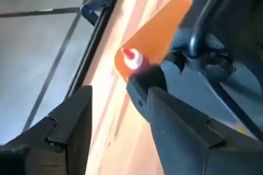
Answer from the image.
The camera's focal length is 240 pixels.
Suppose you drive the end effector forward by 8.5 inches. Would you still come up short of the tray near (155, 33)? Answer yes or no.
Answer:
Yes.
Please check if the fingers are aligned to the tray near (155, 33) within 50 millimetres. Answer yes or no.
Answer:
No.
